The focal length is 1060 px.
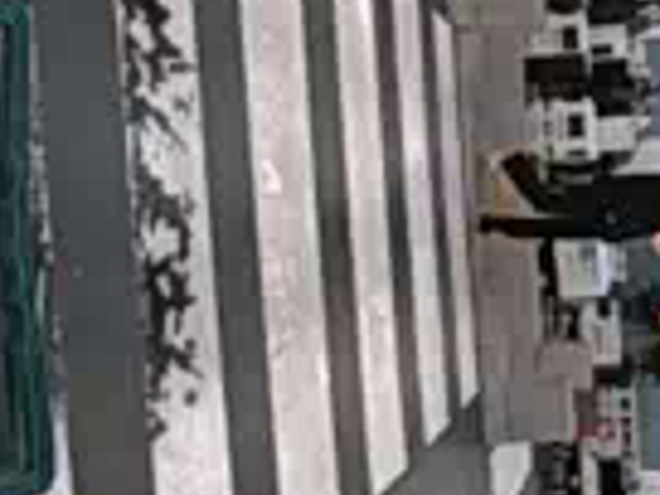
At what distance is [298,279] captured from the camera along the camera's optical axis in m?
3.53

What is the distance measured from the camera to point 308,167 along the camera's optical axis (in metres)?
3.72

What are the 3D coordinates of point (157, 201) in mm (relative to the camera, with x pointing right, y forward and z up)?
(-385, 2656, 109)

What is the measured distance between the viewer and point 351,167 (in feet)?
13.67

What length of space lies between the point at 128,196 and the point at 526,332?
5.48m

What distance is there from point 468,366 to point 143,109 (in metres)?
3.93

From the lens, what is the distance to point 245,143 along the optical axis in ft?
10.40

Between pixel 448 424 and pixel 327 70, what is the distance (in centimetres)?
235.9

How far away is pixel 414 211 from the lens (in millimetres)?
5197

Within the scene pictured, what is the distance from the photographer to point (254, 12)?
10.907 ft

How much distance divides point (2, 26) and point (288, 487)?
295.7 centimetres

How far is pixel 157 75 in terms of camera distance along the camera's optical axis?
2682 millimetres

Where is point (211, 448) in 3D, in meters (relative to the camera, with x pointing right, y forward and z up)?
(-0.283, 2.825, -0.513)

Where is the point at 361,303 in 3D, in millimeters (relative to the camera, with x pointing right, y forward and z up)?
(138, 4190, -217)

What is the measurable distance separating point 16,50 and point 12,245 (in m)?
0.08

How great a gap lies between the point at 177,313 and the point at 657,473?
38.669 ft

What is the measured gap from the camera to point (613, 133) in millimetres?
9619

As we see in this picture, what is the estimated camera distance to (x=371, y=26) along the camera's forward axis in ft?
15.20
